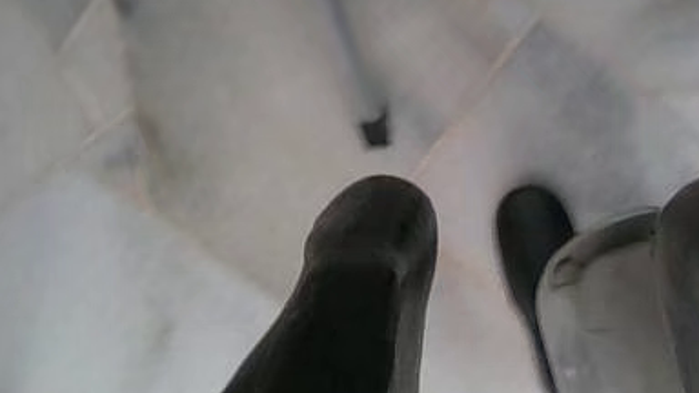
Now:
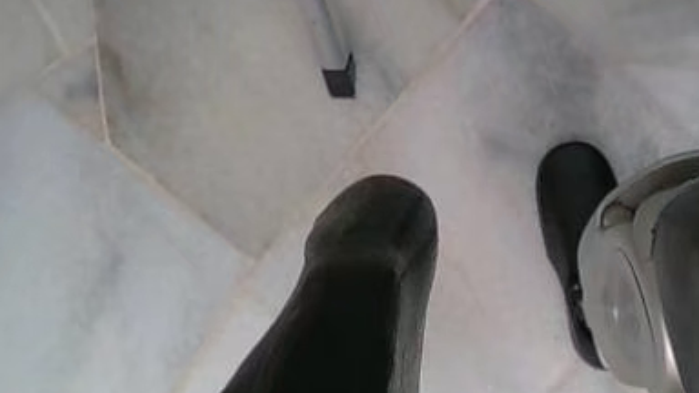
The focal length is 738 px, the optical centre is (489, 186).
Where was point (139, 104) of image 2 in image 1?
[178, 170]
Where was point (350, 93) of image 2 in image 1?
[387, 143]
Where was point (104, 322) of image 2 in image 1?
[158, 390]
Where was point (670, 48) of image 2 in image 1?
out of view
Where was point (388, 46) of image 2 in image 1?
[422, 94]
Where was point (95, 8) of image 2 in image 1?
[128, 78]
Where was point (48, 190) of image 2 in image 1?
[93, 262]
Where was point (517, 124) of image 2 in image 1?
[557, 162]
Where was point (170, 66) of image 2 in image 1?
[206, 130]
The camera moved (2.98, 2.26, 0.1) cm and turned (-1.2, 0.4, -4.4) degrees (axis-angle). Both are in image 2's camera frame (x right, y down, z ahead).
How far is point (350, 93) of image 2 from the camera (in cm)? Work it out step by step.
In image 1: (387, 143)
Lens distortion: small
Corrected for the turn = (387, 143) rotated by (1.2, -0.4, 4.4) degrees = (386, 120)
Shift in x = 386 - 350 = 36 px
Pixels from centre = 386 - 489 = -103 px
Depth = (focal length * move right - pixels from centre * move ahead) / shift = (738 * 2.98 - (-103) * 0.1) / 36 = (2199.24 - (-10.3)) / 36 = 2209.54 / 36 = 61.4 cm
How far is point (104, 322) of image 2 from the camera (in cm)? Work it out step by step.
In image 1: (158, 390)
Lens distortion: small
Corrected for the turn = (158, 390) rotated by (1.2, -0.4, 4.4) degrees = (139, 348)
Shift in x = 139 - 104 = 35 px
Pixels from centre = 139 - 489 = -350 px
Depth = (focal length * move right - pixels from centre * move ahead) / shift = (738 * 2.98 - (-350) * 0.1) / 35 = (2199.24 - (-35)) / 35 = 2234.24 / 35 = 63.8 cm
